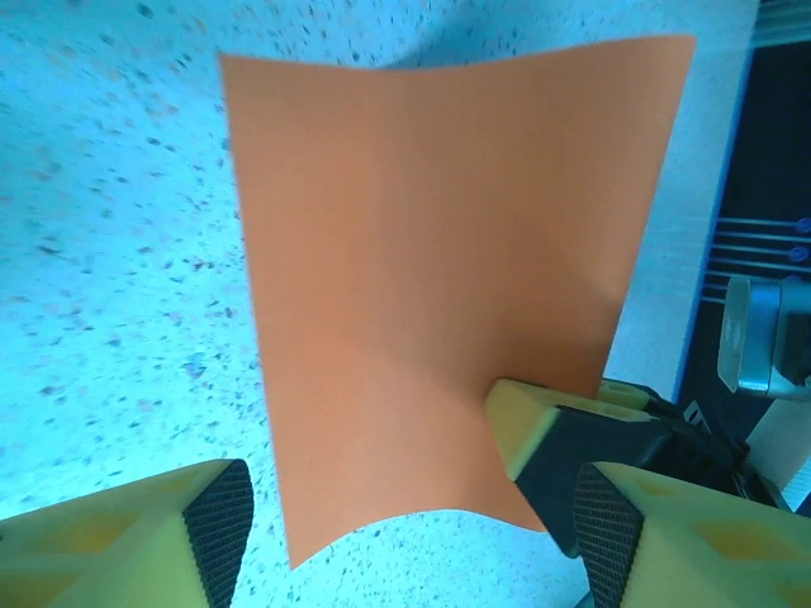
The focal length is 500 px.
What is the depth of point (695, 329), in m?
0.697
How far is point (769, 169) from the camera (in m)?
0.648
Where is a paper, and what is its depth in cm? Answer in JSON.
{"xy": [444, 218], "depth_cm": 20.3}
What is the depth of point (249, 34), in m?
0.152
